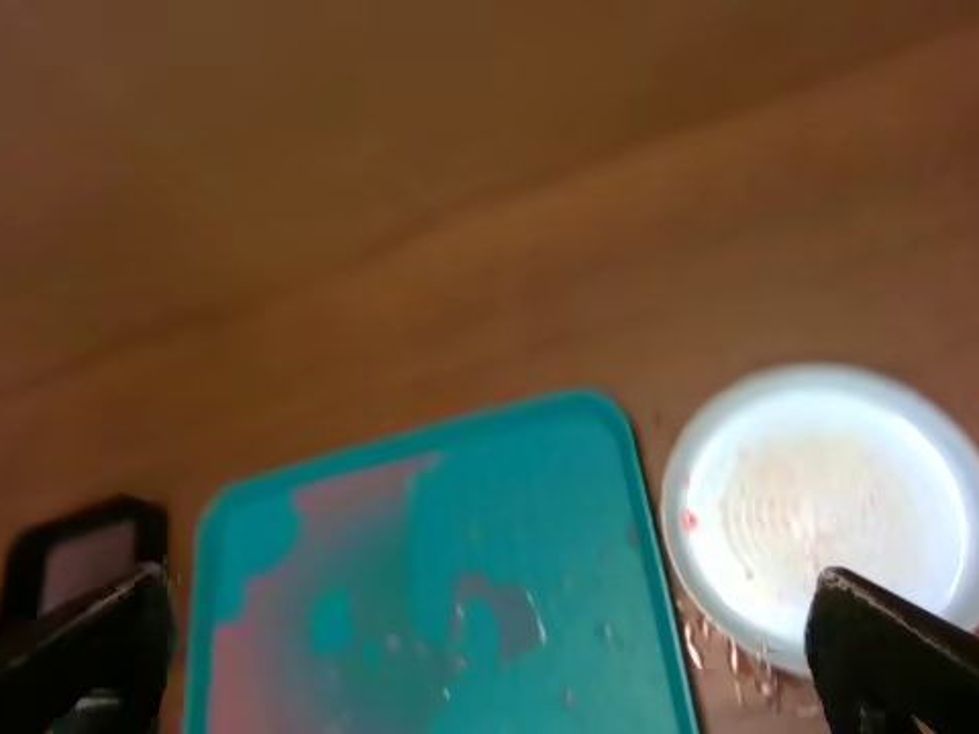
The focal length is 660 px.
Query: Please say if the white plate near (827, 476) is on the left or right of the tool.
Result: Right.
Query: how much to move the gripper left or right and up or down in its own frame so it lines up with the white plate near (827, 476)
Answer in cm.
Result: Right by 21.5 cm, down by 16.9 cm.
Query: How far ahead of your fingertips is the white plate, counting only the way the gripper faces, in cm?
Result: 28.4 cm.
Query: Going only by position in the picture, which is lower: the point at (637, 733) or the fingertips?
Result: The point at (637, 733).
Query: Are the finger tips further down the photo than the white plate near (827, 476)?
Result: Yes.
